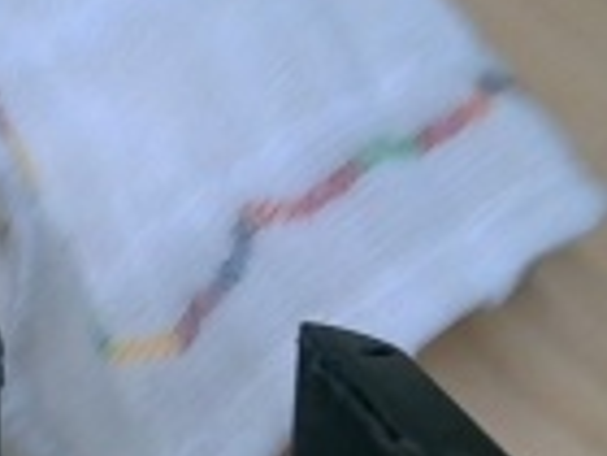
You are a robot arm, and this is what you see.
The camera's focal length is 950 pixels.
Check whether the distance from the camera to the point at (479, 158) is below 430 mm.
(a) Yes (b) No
a
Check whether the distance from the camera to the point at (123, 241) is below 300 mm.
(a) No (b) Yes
b
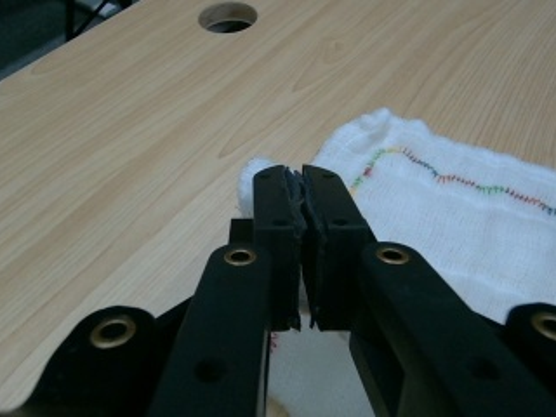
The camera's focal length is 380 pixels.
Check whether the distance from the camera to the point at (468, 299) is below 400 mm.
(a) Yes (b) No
a
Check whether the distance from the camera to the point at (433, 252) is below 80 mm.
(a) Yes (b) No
b
